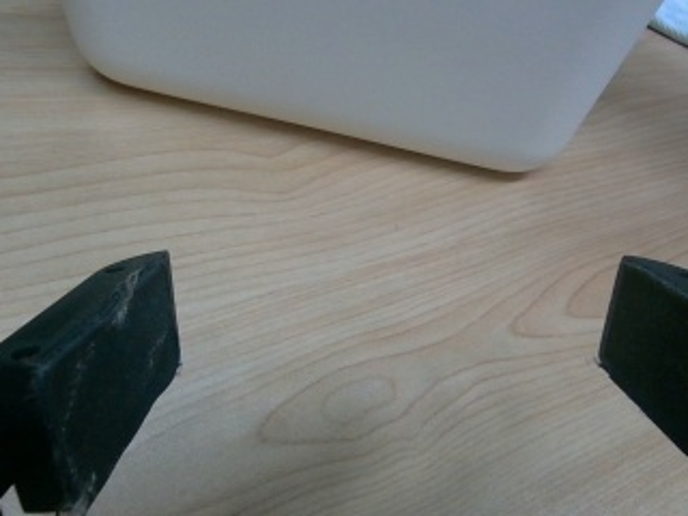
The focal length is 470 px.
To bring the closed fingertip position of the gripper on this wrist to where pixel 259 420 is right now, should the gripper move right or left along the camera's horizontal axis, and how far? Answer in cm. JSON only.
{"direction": "left", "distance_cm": 3.5}

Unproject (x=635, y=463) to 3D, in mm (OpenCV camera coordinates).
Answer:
(93, 66, 148)

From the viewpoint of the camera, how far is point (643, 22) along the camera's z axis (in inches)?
7.12

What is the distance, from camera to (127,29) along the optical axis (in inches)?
7.54

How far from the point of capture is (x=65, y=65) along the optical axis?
236 mm

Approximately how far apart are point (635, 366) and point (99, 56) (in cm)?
22.6

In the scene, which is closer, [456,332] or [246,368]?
[246,368]

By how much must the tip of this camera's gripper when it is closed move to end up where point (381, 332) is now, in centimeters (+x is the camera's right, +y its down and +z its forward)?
(0.3, 1.8, 5.0)

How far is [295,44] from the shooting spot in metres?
0.190

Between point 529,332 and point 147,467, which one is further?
point 529,332

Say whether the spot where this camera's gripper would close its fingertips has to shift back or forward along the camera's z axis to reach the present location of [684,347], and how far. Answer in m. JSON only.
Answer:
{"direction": "back", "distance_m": 0.040}

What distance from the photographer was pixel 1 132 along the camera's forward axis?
0.196 metres

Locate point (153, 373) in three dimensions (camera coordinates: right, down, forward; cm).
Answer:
(-3.4, 2.1, 8.4)

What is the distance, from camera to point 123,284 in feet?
0.253

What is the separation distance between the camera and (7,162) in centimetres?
18.5

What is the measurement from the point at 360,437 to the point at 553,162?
0.634 feet

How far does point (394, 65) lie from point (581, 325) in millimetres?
129

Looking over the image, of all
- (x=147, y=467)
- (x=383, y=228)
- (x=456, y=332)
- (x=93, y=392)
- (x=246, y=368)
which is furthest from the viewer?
(x=383, y=228)

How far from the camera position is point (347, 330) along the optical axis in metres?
0.161

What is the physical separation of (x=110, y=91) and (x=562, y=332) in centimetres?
23.1

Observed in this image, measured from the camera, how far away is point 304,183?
0.207 meters

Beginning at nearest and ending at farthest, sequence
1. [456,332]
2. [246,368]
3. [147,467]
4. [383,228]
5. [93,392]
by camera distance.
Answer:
[93,392], [147,467], [246,368], [456,332], [383,228]

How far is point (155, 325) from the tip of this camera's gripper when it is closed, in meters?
0.053

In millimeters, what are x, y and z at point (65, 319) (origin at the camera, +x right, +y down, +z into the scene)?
(-40, 9, 67)

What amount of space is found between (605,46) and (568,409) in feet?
0.456

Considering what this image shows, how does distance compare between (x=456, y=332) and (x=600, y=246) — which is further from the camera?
(x=600, y=246)
